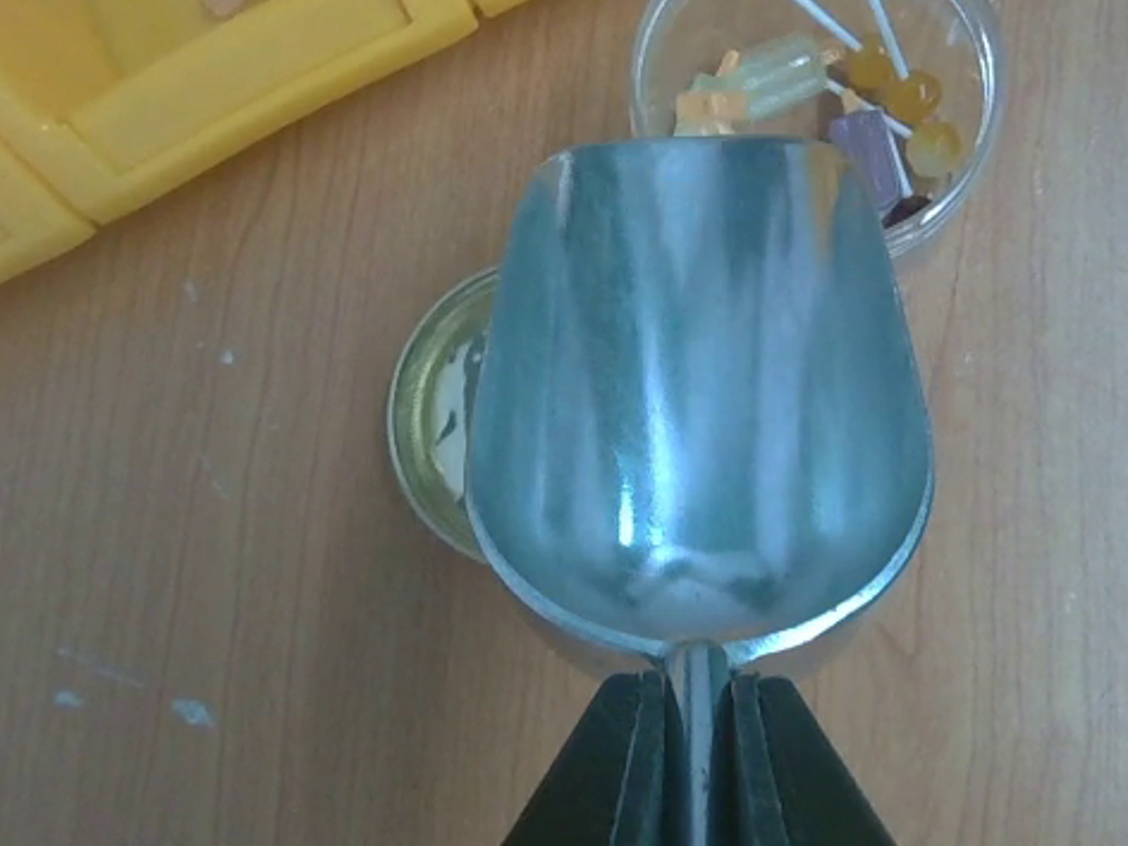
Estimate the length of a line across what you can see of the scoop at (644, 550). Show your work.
Physical span ~ 4.8 cm
Edges: (483, 550), (911, 550)
Span in the image = 911 - 483 = 428 px
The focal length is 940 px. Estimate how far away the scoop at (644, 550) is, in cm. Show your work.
Depth = focal length * physical span / span in the image = 940 * 4.8 / 428 = 10.5 cm
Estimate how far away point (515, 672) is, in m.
0.25
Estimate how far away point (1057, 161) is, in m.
0.26
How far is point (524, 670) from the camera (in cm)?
25.2
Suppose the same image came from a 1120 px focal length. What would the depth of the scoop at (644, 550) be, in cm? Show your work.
Depth = focal length * physical span / span in the image = 1120 * 4.8 / 428 = 12.6 cm
